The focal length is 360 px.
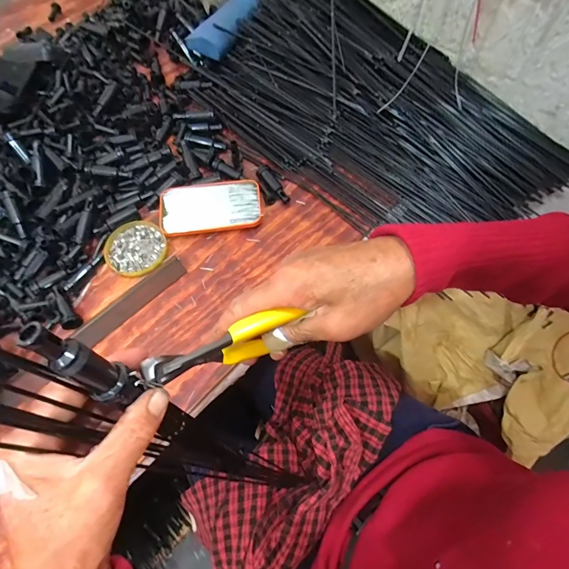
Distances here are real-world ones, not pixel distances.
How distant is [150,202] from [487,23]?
1.789 ft

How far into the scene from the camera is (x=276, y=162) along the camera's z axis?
0.56 metres

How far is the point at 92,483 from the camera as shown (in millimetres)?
190

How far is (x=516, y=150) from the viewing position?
1.721 feet

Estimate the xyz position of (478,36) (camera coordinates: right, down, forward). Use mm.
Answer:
(283, -362, 521)

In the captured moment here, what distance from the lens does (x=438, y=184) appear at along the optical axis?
0.53 m

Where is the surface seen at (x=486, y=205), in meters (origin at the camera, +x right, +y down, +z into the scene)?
(0.292, -0.114, 0.515)

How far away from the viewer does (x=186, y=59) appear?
0.63m

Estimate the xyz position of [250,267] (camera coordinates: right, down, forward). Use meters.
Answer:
(-0.048, -0.024, 0.496)

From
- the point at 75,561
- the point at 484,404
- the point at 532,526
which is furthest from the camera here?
the point at 484,404

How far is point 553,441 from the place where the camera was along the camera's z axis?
0.64 meters

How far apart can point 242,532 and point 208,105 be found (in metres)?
0.65

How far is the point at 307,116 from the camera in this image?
573 mm

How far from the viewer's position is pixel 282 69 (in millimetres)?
587

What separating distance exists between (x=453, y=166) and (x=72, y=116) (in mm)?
613

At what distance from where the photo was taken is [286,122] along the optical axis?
0.58 meters

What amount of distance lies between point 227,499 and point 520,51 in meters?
0.76

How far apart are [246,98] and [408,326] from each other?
50.7 cm

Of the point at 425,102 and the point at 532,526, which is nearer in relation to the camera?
the point at 532,526

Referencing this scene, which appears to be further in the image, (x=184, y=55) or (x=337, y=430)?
(x=184, y=55)

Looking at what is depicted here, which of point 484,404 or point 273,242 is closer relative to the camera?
point 273,242

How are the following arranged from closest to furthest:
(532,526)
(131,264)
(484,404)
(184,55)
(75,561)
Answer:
(75,561), (532,526), (131,264), (184,55), (484,404)

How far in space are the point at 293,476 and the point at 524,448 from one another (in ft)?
1.45
